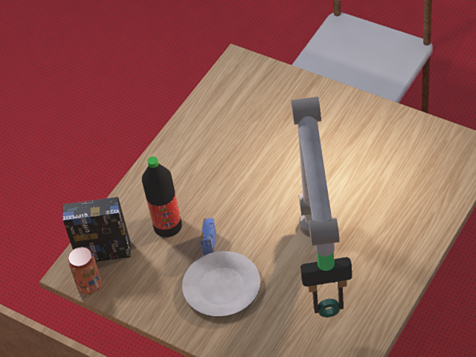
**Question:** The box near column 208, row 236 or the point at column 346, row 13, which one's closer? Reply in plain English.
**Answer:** Between the point at column 346, row 13 and the box near column 208, row 236, the one that comes first in depth is the box near column 208, row 236.

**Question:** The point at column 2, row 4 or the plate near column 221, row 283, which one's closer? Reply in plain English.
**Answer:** Between the plate near column 221, row 283 and the point at column 2, row 4, the one that comes first in depth is the plate near column 221, row 283.

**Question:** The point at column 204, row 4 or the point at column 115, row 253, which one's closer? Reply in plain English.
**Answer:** Between the point at column 115, row 253 and the point at column 204, row 4, the one that comes first in depth is the point at column 115, row 253.

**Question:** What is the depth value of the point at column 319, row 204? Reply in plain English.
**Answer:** The camera sees the point at column 319, row 204 at a depth of 3.16 m.

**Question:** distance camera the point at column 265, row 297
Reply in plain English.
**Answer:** The distance between the lens and the point at column 265, row 297 is 3.59 m.

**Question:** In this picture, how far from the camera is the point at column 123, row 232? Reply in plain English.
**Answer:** Seen from the camera, the point at column 123, row 232 lies at a depth of 3.63 m.

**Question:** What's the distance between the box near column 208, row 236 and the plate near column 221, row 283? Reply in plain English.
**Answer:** In the real scene, the box near column 208, row 236 and the plate near column 221, row 283 are separated by 0.15 m, point to point.

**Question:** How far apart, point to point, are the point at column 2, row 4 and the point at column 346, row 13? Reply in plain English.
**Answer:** distance from the point at column 2, row 4 to the point at column 346, row 13 is roughly 1.60 m

